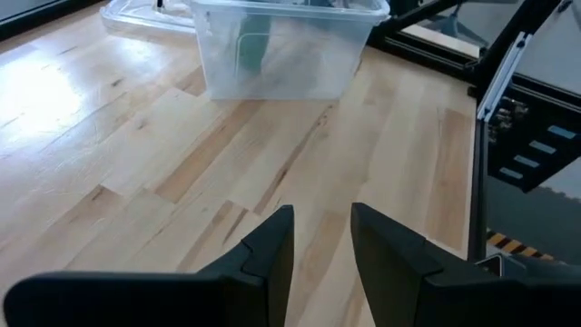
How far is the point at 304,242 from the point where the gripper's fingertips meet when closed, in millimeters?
218

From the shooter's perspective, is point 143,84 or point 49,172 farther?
point 143,84

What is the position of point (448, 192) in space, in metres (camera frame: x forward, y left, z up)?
(0.394, -0.210, -0.035)

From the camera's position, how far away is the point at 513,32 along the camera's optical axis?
48.6 cm

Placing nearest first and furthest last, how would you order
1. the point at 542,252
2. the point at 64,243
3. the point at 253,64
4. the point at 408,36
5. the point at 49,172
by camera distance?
the point at 64,243, the point at 49,172, the point at 253,64, the point at 408,36, the point at 542,252

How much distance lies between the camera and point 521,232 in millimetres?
1288

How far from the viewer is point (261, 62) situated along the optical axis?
1.308 feet

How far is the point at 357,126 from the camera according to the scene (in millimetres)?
448

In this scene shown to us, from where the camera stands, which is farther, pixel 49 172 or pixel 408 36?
pixel 408 36

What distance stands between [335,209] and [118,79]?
0.368m

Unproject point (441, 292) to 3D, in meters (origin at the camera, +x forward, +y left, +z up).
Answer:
(0.052, -0.027, -0.023)

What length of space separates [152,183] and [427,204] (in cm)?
33.6

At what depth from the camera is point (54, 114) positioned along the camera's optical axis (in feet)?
1.230

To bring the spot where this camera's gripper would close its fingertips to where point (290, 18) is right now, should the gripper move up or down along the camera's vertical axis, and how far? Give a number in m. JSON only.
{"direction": "up", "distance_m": 0.195}

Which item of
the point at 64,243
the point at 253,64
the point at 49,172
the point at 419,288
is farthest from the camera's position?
the point at 253,64

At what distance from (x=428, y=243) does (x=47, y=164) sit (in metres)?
0.404

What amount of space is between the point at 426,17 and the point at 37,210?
0.632 m

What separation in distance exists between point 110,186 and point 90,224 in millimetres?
47

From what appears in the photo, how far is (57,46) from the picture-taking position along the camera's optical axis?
0.461 m

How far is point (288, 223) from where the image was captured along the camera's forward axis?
0.086m

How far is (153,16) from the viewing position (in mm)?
551

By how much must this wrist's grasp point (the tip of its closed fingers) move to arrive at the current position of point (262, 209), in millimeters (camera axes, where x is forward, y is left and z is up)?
(226, 44, -30)

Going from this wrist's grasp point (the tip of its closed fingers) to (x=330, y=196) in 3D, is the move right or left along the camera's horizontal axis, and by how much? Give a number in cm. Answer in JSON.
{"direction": "right", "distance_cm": 3.7}

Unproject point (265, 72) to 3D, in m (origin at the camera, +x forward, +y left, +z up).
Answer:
(0.415, 0.038, 0.132)

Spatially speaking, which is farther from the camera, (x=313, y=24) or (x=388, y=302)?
(x=313, y=24)

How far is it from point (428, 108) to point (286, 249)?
1.641ft

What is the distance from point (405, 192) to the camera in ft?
1.255
